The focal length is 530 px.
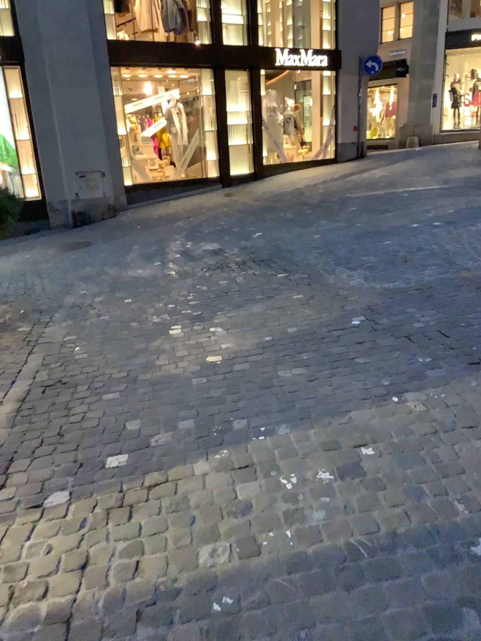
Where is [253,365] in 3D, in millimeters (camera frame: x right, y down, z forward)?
(83, 319, 3266)

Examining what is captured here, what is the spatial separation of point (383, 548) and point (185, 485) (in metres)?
0.82

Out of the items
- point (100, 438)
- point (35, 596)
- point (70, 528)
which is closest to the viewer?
point (35, 596)

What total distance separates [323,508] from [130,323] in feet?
9.32

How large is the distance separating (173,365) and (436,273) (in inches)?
100

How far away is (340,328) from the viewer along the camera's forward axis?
3701 mm

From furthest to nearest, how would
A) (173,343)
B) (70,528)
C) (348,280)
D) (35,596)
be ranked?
(348,280) → (173,343) → (70,528) → (35,596)

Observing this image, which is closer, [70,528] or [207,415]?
[70,528]

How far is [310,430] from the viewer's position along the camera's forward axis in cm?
245

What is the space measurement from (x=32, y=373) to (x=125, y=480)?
167 cm

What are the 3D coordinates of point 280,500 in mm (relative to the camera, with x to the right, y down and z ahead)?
(154, 700, 1995)

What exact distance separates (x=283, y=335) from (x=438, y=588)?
2.28m

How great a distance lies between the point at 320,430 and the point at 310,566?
829 mm

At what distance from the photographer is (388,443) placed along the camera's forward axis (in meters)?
2.27

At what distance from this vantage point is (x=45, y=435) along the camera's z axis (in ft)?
8.97

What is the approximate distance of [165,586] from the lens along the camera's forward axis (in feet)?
5.46

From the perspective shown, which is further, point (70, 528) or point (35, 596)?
point (70, 528)

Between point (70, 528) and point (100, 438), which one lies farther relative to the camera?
point (100, 438)

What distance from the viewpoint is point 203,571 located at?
171 cm

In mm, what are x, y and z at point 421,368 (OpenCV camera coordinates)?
(996, 300, 2932)

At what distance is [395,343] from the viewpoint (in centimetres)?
331

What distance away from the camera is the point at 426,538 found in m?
1.72

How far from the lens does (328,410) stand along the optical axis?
8.59ft
